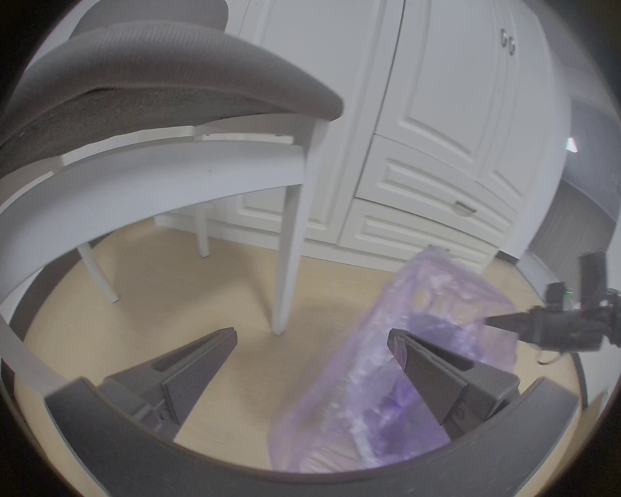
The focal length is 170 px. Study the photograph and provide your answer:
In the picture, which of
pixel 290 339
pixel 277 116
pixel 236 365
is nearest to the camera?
pixel 277 116

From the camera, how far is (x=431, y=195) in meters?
0.441

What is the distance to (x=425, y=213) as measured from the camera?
18.83 inches

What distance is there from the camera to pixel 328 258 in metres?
0.629

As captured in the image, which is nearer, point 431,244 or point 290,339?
point 290,339

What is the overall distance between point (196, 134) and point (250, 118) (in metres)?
0.237

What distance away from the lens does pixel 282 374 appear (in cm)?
30.2

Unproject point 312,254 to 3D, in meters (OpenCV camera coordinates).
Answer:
(0.007, 0.018, 0.621)

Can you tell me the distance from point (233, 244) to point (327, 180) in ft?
1.351

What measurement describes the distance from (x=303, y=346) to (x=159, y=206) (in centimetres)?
39.2

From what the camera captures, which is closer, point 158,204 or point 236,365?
point 158,204

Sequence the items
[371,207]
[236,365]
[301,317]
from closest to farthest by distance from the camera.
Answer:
[236,365] < [301,317] < [371,207]

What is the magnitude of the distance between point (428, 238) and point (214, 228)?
0.797 meters

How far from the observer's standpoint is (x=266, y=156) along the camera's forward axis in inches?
4.75

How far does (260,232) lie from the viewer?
581 millimetres

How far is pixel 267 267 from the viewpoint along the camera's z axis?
0.548 m

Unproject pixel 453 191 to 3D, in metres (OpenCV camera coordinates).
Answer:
(0.460, -0.187, 0.419)

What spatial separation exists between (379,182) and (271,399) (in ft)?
1.934

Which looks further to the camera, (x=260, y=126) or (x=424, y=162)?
(x=424, y=162)

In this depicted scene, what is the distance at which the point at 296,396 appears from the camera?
26.9 centimetres

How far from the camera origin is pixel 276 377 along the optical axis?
0.966 feet

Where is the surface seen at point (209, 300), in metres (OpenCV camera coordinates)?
(-0.274, 0.138, 0.400)

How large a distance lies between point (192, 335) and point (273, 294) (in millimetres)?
240
